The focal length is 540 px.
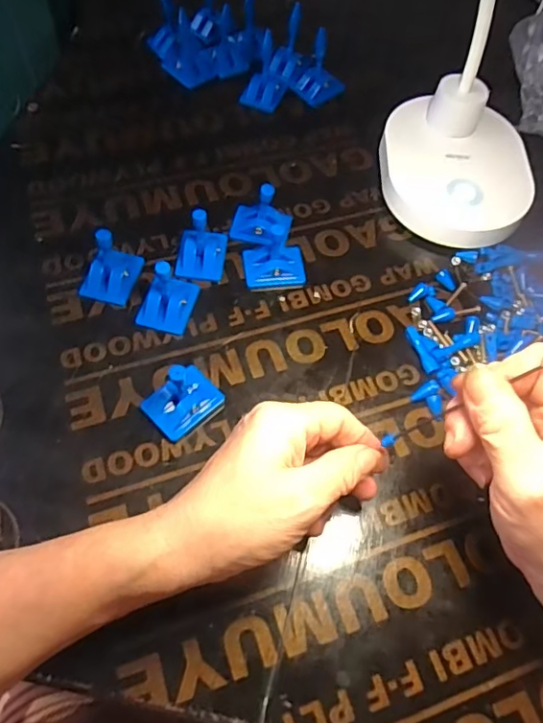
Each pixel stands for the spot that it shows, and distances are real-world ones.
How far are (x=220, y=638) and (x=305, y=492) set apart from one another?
106 millimetres

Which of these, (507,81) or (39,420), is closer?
(39,420)

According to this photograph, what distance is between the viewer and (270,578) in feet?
1.005

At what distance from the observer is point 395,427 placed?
357 millimetres

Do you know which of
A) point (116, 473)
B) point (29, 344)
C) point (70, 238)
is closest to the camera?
point (116, 473)

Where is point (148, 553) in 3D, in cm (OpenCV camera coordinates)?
(-5.4, 8.4, 23.7)

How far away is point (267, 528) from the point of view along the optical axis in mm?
240

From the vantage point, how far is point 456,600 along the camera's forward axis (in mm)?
308

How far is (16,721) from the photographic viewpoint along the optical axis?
0.463 meters

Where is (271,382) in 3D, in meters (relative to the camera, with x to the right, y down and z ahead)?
(0.000, 0.014, 0.366)

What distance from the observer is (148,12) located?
1.843ft

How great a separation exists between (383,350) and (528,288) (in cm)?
12.9

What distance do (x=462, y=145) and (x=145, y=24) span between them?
0.347 m

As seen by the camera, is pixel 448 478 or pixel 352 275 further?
pixel 352 275

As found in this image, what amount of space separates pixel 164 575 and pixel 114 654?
83 mm

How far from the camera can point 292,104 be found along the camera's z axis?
0.509 metres

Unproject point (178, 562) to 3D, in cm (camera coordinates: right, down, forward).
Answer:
(-4.1, 8.8, 23.8)

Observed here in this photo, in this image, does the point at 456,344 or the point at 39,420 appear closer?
the point at 39,420

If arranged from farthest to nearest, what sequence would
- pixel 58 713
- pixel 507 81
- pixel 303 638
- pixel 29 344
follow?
pixel 507 81, pixel 58 713, pixel 29 344, pixel 303 638

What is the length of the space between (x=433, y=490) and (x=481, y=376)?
0.117 metres

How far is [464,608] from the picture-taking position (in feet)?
1.003

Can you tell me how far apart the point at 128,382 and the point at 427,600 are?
0.225m

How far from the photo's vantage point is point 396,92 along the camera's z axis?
528 millimetres
